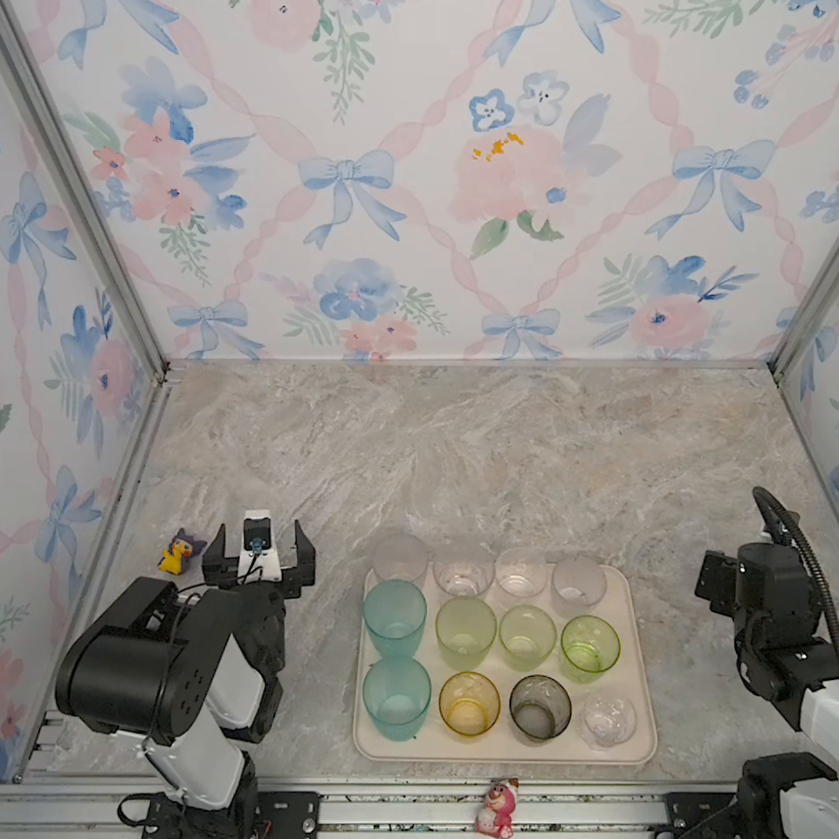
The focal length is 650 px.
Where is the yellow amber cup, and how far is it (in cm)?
(471, 703), 84.0 cm
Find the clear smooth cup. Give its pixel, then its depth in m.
(460, 573), 0.961 m
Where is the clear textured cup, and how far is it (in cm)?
(398, 560), 94.8 cm
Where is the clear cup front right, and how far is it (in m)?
(624, 531), 1.021 m
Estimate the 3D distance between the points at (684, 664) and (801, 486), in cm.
40.1
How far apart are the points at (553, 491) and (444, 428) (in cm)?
22.2
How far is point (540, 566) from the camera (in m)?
0.907
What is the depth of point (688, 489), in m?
1.075
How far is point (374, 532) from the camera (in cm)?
101.8
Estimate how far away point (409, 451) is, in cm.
112.0
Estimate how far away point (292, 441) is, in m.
1.131
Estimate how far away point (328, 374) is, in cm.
124.3
